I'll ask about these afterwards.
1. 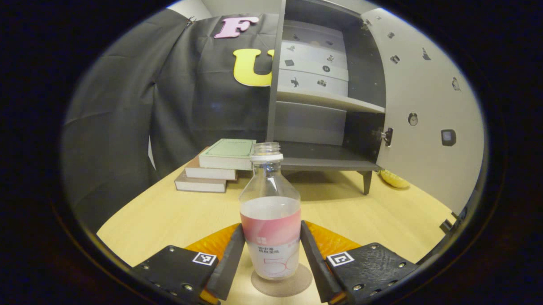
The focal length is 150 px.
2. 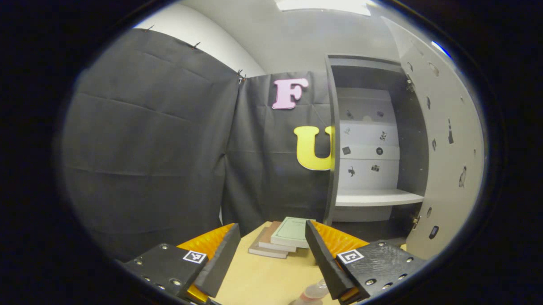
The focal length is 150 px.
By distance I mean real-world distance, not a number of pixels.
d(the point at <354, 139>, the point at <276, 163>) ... 53.4 centimetres.
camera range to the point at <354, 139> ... 65.4 centimetres.
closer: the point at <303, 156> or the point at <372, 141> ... The point at <372, 141>.
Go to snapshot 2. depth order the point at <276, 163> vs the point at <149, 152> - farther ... The point at <276, 163>.
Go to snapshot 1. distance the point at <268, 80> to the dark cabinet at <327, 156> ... 58.4 centimetres.
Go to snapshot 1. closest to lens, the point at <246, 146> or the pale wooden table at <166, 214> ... The pale wooden table at <166, 214>.
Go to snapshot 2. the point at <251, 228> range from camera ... 95.2 centimetres.
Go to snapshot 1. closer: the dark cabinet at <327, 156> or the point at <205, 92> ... The dark cabinet at <327, 156>.
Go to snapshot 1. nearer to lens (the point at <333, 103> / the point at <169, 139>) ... The point at <333, 103>.
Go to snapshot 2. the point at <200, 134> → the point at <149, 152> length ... 38.6 centimetres.
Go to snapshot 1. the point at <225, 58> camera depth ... 66.7 centimetres.
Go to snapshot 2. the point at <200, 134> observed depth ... 86.8 centimetres.
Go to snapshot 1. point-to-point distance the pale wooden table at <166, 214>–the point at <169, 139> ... 66.9 centimetres.
